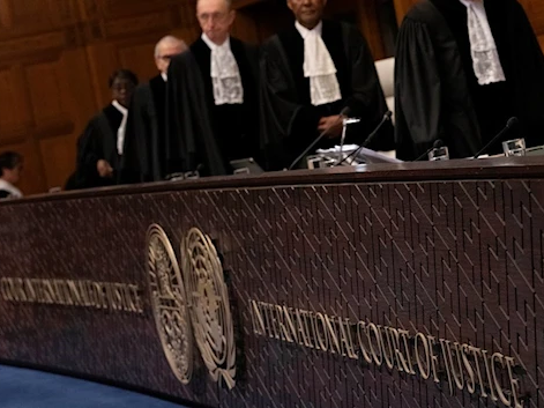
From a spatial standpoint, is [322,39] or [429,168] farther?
[322,39]

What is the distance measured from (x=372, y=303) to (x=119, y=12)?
10000 mm

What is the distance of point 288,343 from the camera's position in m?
4.69

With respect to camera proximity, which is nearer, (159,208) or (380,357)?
(380,357)

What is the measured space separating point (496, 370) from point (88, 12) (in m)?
10.8

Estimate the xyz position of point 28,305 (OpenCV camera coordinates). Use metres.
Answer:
(-1.33, 0.56, 7.48)

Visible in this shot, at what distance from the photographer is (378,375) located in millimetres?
3988

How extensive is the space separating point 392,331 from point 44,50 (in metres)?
10.2

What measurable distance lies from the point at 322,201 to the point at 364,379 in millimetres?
568

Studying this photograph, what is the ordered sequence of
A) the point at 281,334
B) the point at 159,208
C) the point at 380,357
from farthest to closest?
1. the point at 159,208
2. the point at 281,334
3. the point at 380,357

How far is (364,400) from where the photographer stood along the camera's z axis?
4.12 metres

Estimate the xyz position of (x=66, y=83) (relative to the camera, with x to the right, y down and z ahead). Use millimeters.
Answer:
(-2047, -1196, 13618)

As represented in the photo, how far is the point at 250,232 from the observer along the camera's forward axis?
193 inches

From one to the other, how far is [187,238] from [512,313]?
243 cm

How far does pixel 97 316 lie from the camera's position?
6.69 m

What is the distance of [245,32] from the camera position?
1271 centimetres

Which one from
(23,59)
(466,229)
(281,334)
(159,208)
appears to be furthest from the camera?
(23,59)

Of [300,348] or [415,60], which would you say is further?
[415,60]

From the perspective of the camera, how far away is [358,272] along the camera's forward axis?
4068 mm

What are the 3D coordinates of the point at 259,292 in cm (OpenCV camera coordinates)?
(-5, 32, 488)

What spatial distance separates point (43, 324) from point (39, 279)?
9.6 inches

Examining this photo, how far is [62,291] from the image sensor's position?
7.06 m

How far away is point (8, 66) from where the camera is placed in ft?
44.3
